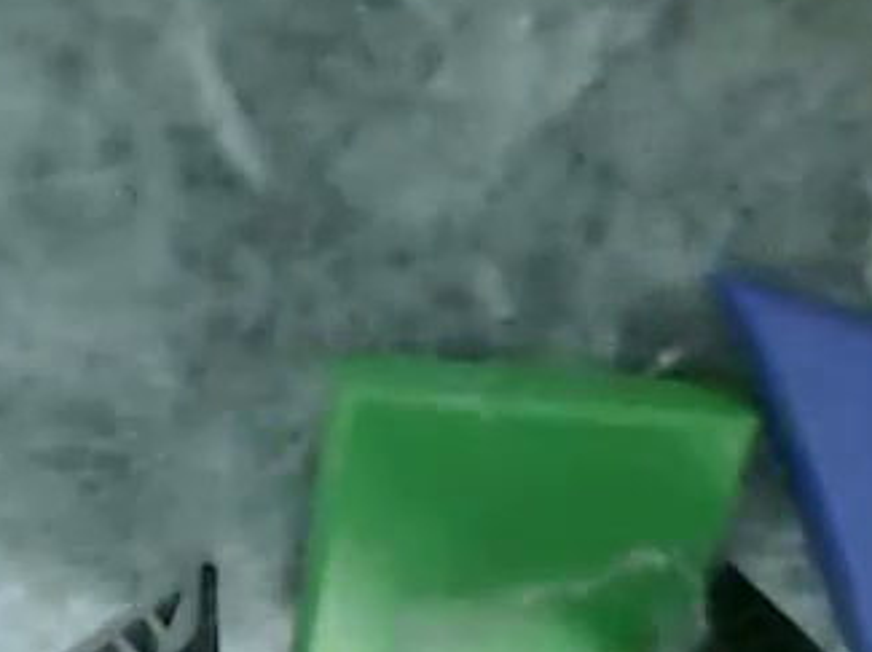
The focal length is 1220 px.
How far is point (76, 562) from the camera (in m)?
0.121
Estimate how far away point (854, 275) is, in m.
0.110
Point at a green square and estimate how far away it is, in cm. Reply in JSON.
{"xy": [521, 521], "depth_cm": 10.7}
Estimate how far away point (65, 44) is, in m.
0.097
